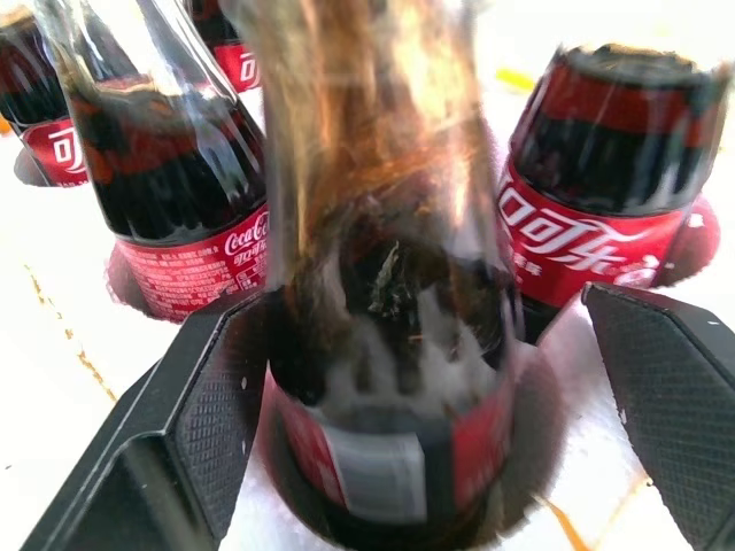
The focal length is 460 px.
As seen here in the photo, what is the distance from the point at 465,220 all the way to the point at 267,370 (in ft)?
0.16

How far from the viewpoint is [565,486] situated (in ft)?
0.27

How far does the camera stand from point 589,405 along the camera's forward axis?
3.61 inches

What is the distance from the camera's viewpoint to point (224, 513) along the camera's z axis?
68 mm

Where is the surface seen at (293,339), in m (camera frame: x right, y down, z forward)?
(-0.012, 0.011, 0.081)

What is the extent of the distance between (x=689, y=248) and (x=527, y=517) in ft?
0.26

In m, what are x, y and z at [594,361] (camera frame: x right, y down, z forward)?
(0.051, 0.019, 0.098)

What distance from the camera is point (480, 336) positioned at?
7.4cm

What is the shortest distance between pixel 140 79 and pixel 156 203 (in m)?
0.03

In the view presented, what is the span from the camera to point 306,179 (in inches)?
2.87

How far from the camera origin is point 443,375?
0.238 feet

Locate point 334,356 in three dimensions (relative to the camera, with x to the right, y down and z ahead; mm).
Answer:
(-5, 13, 75)

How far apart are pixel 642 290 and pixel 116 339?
119mm

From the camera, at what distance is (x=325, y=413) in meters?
0.08

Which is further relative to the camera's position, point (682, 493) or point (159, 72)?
point (159, 72)

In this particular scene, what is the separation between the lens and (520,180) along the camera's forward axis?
11.8cm

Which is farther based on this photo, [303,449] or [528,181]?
[528,181]

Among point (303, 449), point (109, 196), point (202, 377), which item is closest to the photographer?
point (202, 377)

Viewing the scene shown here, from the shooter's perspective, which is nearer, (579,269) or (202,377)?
(202,377)

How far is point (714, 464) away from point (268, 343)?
74mm

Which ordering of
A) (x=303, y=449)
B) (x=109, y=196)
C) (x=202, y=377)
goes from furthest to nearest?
(x=109, y=196)
(x=303, y=449)
(x=202, y=377)

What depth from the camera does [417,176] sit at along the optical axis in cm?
6.7

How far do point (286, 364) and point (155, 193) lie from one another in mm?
59
